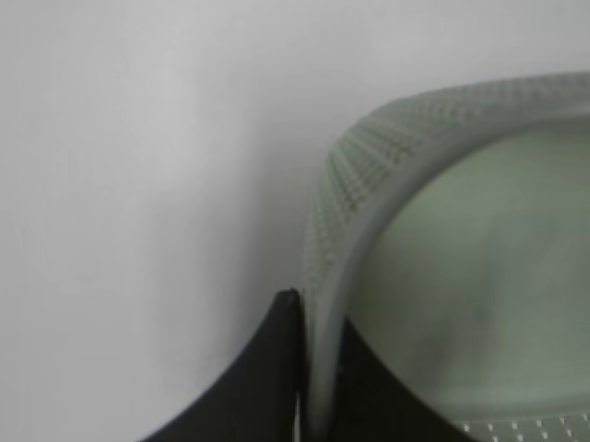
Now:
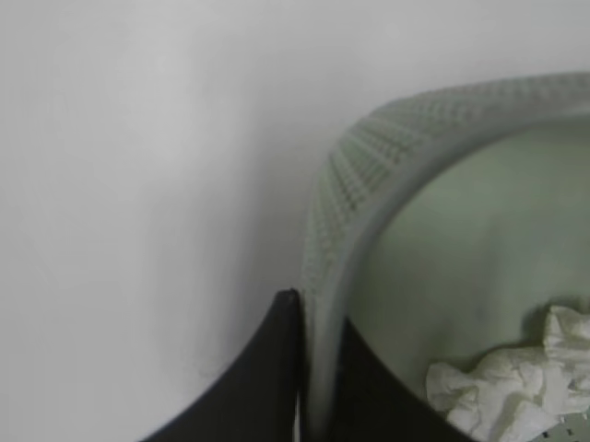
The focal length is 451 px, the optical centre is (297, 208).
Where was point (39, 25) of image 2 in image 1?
[46, 50]
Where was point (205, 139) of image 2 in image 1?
[208, 159]
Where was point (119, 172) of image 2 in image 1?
[123, 192]
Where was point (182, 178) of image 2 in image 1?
[186, 197]
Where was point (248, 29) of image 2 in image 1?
[250, 52]
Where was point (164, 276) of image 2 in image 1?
[167, 295]
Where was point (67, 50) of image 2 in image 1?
[74, 74]
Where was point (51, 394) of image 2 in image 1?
[54, 413]
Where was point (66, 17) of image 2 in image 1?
[73, 42]
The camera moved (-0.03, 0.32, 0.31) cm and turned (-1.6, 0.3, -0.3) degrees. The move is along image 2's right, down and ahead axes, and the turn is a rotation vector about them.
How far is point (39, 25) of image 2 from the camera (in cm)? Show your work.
In image 1: (46, 50)
Lens distortion: small
With the camera's turn undone = (46, 50) rotated by (1.6, -0.3, 0.3) degrees = (41, 34)
Shift in y = 34 − 25 = 9 px, too small to triangulate
Depth ≈ 21.0 cm
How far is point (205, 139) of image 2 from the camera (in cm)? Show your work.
In image 1: (208, 159)
Lens distortion: small
With the camera's turn undone = (208, 159) rotated by (1.6, -0.3, 0.3) degrees = (206, 146)
Shift in y = 146 − 139 = 7 px, too small to triangulate
Depth ≈ 22.6 cm
